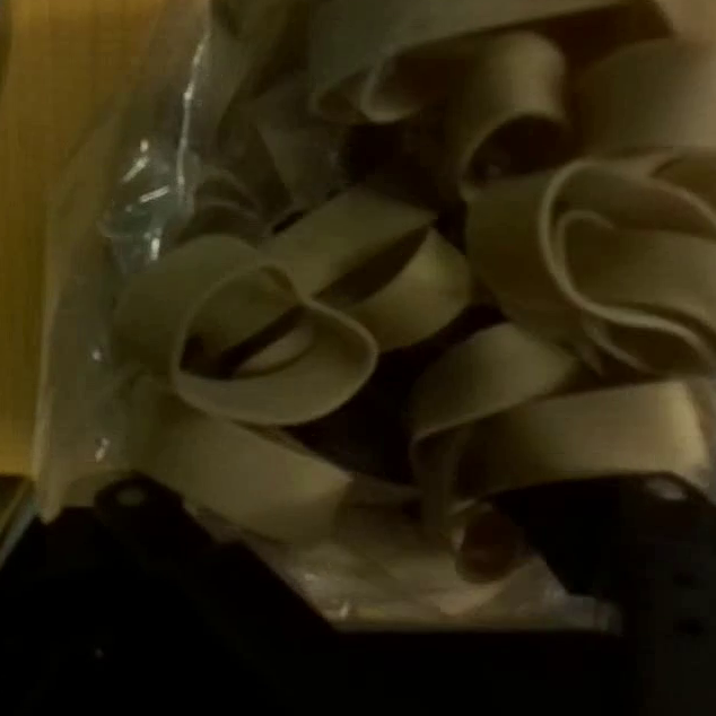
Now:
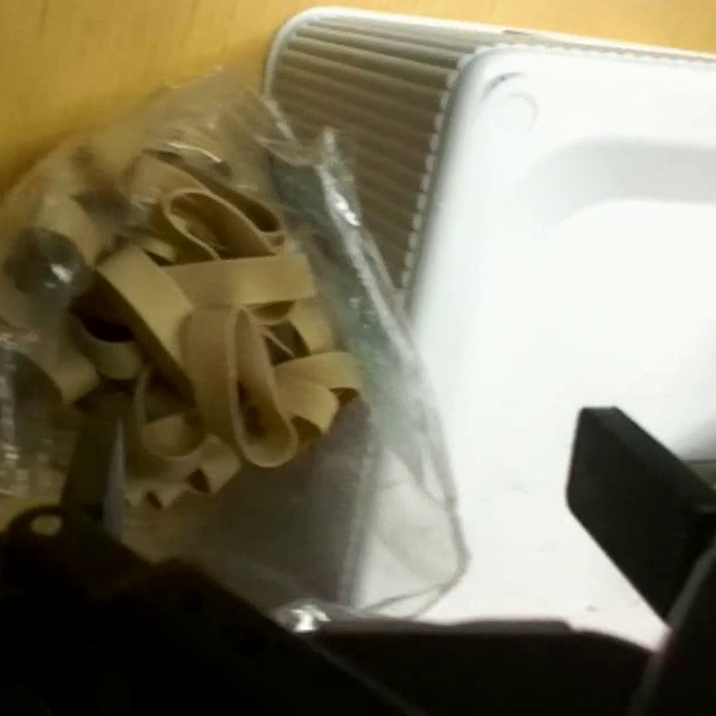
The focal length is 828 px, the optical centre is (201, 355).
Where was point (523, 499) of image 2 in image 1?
out of view
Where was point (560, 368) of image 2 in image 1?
out of view
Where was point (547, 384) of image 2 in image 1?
out of view
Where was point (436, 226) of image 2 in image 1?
out of view
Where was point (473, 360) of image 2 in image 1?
out of view
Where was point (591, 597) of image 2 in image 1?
out of view
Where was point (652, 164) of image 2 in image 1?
out of view
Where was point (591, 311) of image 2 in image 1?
out of view
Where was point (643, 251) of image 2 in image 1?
out of view
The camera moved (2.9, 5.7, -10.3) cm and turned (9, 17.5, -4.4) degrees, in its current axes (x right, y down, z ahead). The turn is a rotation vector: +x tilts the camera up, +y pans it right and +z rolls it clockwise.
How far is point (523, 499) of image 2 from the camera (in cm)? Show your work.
Match in image 1: out of view, so can't triangulate
Depth ≈ 30.7 cm
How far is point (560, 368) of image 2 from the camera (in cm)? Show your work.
Match in image 1: out of view, so can't triangulate
Depth ≈ 28.8 cm
